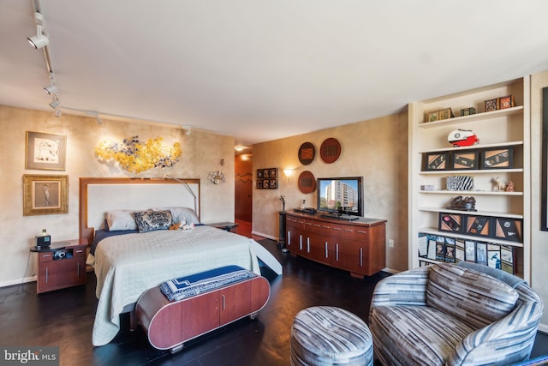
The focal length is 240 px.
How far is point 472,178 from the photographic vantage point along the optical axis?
2.98m

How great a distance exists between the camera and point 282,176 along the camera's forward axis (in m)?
5.77

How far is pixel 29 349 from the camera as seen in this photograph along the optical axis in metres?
2.06

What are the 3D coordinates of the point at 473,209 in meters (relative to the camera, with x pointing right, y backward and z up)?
(2.40, -2.91, -0.32)

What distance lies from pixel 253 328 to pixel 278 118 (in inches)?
118

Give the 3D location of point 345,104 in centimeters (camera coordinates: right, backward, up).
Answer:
(99, -333, 109)

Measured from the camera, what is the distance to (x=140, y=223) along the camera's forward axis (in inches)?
146

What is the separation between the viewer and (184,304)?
6.76 ft

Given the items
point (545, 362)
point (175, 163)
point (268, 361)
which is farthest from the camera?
point (175, 163)

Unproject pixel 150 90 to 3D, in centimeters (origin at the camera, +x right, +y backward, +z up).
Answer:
(-144, -280, 107)

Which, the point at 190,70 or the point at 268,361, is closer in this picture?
the point at 268,361

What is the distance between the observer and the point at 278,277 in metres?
3.69

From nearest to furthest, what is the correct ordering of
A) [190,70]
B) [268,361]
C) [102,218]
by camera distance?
[268,361] < [190,70] < [102,218]

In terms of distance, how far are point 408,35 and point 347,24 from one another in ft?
1.66

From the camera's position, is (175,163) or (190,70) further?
(175,163)

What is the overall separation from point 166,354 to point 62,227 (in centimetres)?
299

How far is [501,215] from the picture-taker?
2.62 m

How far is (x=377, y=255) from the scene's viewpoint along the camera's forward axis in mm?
3672

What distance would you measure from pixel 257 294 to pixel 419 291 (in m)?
1.50

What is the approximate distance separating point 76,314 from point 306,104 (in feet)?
12.0

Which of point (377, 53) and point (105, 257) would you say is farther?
point (105, 257)

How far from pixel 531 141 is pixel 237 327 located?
11.4 ft

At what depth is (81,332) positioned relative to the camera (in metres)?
2.29
